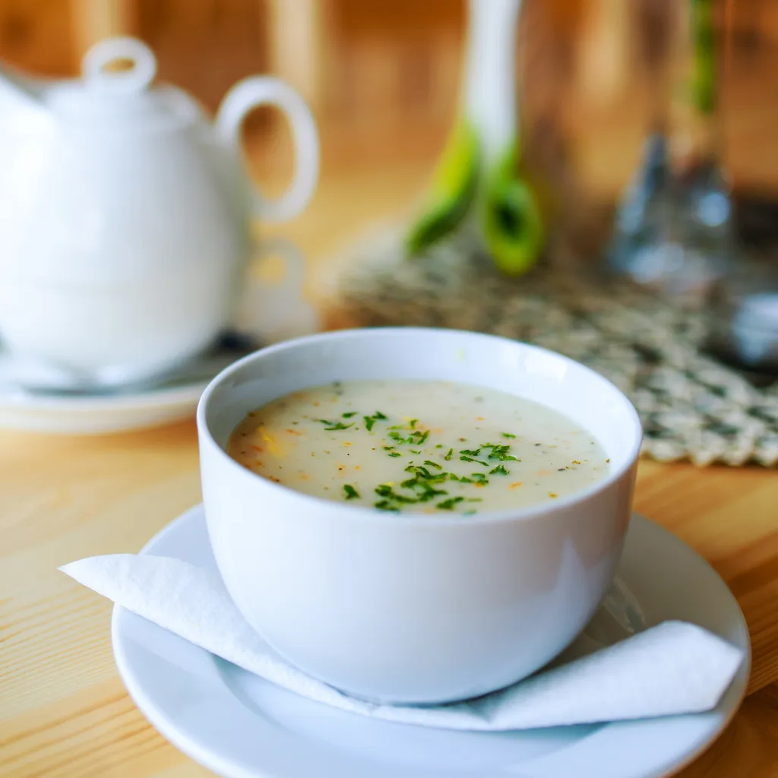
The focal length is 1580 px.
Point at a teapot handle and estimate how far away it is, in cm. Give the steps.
Position in the image: (300, 137)
Opposite edges: (251, 77), (300, 211)
Span in the image = √((300 − 251)² + (211 − 77)²) = 143 px
Actual span ≈ 6.2 cm
Depth = focal length × actual span ÷ span in the image = 1580 × 6.2 ÷ 143 = 68.5 cm
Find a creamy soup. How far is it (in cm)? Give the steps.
Position in the image: (418, 446)
Opposite edges: (231, 436), (608, 461)
Span in the image = √((608 − 231)² + (461 − 436)²) = 378 px
Actual span ≈ 11.4 cm
Depth = focal length × actual span ÷ span in the image = 1580 × 11.4 ÷ 378 = 47.7 cm
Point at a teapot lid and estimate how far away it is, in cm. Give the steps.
Position in the image: (122, 92)
Opposite edges: (54, 86), (198, 105)
Span in the image = √((198 − 54)² + (105 − 86)²) = 145 px
Actual span ≈ 5.9 cm
Depth = focal length × actual span ÷ span in the image = 1580 × 5.9 ÷ 145 = 64.3 cm
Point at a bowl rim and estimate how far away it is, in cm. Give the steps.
Position in the image: (412, 517)
Opposite edges: (197, 411), (633, 463)
Span in the image = √((633 − 197)² + (463 − 411)²) = 439 px
Actual span ≈ 11.3 cm
Depth = focal length × actual span ÷ span in the image = 1580 × 11.3 ÷ 439 = 40.7 cm
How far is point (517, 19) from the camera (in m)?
0.779
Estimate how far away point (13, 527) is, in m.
0.544
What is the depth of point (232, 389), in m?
0.479
